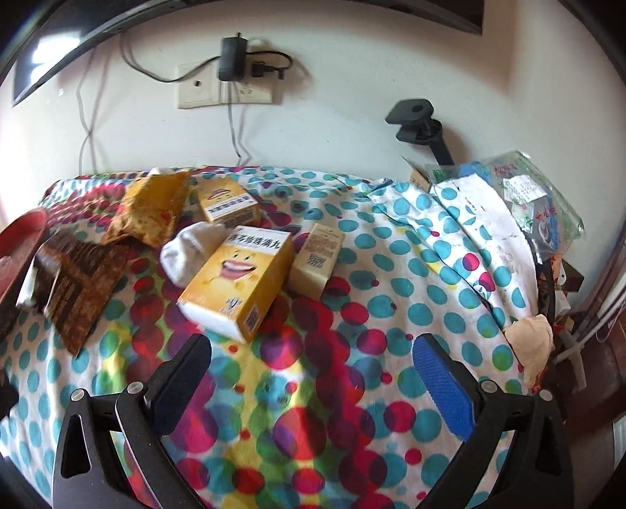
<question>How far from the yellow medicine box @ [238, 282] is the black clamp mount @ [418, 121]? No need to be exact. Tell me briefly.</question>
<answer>I'd say 308 millimetres.</answer>
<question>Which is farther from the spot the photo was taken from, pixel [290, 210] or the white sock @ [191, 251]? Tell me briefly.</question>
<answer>Pixel [290, 210] sits farther back.</answer>
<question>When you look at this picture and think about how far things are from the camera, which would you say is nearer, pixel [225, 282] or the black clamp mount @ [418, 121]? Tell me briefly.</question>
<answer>Pixel [225, 282].</answer>
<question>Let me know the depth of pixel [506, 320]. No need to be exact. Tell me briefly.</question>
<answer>Around 175 millimetres.</answer>
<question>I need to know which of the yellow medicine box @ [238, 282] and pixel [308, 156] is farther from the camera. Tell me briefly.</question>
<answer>My answer is pixel [308, 156].</answer>
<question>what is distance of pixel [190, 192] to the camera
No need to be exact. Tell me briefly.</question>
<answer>Pixel [190, 192] sits about 254 millimetres away.</answer>
